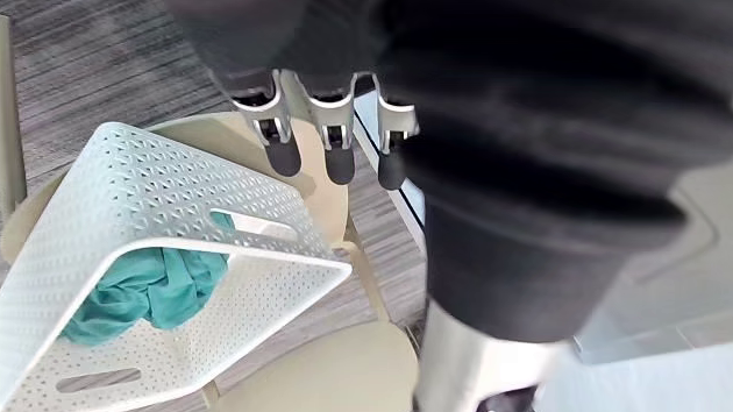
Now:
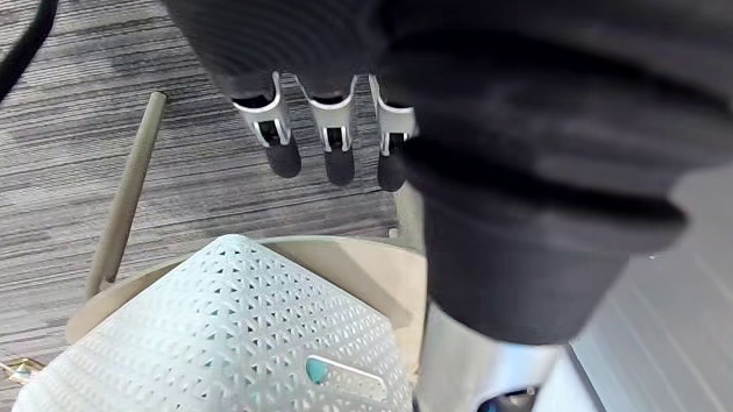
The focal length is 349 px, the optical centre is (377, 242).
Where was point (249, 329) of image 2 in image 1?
[147, 190]
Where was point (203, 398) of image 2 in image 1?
[121, 234]
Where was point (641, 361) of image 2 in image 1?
hidden
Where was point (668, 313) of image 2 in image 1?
hidden
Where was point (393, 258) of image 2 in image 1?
hidden
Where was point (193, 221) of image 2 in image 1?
hidden
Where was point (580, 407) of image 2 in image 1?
hidden
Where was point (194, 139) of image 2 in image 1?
[56, 58]
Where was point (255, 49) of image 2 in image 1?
on the gripper
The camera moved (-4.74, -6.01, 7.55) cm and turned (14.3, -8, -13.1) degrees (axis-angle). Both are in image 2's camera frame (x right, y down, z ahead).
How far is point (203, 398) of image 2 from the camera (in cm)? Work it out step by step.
Match in image 1: (121, 234)
Lens distortion: small
Corrected for the turn = (121, 234) rotated by (-14.3, 8, 13.1) degrees = (186, 270)
Shift in y = 270 - 398 = -128 px
Pixels from centre = 270 - 242 = 28 px
Depth = (focal length * move down - pixels from centre * move ahead) / shift = (349 * (-6.01) - 28 * 7.55) / (-128) = (-2097.49 - 211.4) / (-128) = -2308.89 / (-128) = 18.0 cm
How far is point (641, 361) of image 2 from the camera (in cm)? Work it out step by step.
Match in image 1: hidden, so can't triangulate
Depth ≈ 38.7 cm
